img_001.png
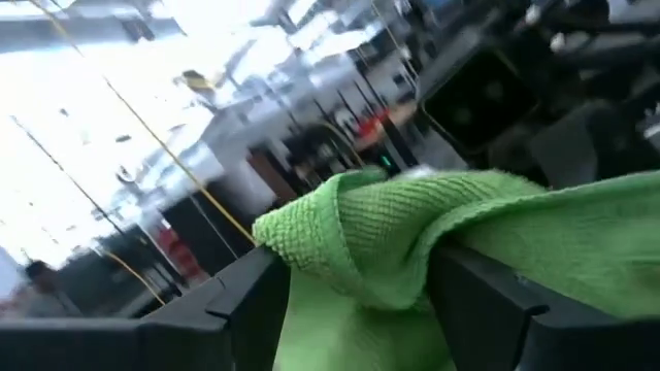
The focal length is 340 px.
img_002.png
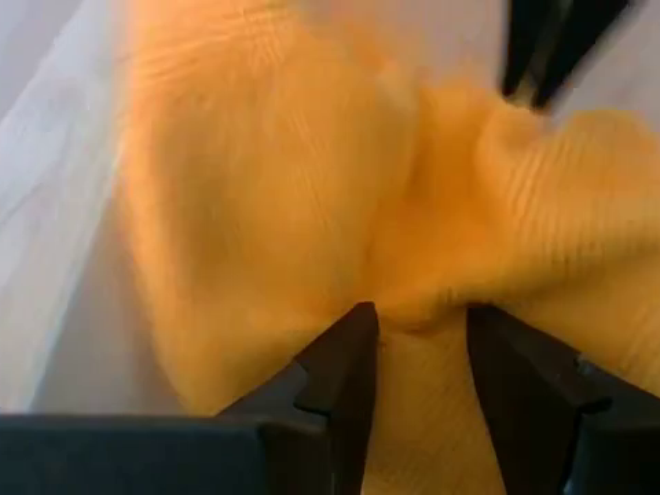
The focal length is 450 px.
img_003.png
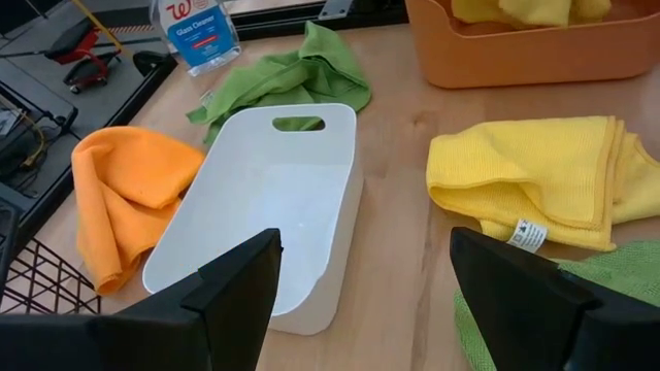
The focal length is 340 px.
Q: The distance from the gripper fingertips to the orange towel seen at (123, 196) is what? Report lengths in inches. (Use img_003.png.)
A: 14.9 inches
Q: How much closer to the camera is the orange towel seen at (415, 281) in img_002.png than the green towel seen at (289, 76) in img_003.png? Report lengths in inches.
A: 12.0 inches
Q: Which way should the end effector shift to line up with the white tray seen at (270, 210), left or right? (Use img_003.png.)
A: left
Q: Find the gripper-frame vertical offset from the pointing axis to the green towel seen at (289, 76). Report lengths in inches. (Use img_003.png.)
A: up: 1.8 inches
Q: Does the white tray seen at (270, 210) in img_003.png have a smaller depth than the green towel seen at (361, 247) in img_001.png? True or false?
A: false
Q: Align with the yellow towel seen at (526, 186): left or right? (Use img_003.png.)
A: right
